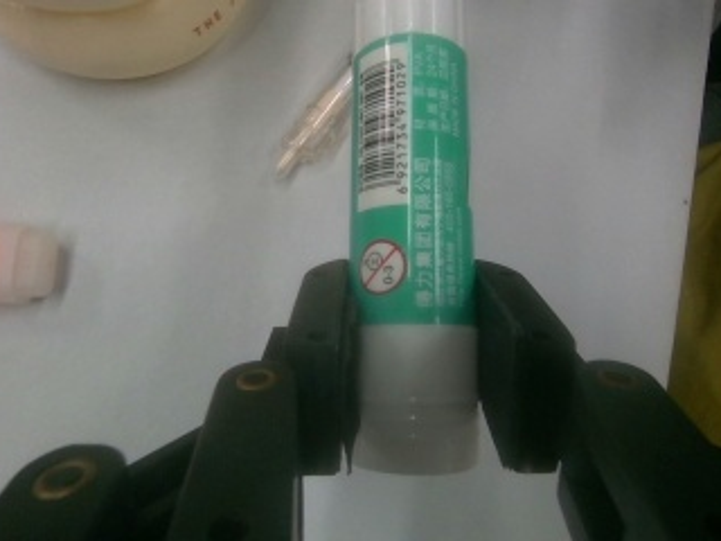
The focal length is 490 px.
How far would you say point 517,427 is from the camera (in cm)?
6.7

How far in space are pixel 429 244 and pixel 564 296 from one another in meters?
0.122

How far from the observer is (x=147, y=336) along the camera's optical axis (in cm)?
16.2

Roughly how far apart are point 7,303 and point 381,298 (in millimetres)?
146

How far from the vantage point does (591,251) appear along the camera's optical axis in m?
0.184

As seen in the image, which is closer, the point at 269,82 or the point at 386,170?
the point at 386,170

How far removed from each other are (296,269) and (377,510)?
8.4 cm

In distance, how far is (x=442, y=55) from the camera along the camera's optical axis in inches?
3.22

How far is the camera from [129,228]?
0.557 ft

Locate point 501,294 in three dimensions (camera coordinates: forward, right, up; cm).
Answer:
(7.5, 2.2, -0.4)

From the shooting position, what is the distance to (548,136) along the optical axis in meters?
0.195

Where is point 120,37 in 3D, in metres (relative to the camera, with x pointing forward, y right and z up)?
(0.158, -0.078, 0.076)

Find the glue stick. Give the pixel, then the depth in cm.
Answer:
(415, 179), 7.7 cm

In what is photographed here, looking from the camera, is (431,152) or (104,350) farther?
(104,350)

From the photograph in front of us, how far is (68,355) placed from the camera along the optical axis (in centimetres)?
15.8

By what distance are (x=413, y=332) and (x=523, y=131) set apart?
14.8cm

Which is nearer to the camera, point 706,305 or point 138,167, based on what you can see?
point 138,167

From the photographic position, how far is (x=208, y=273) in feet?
0.554
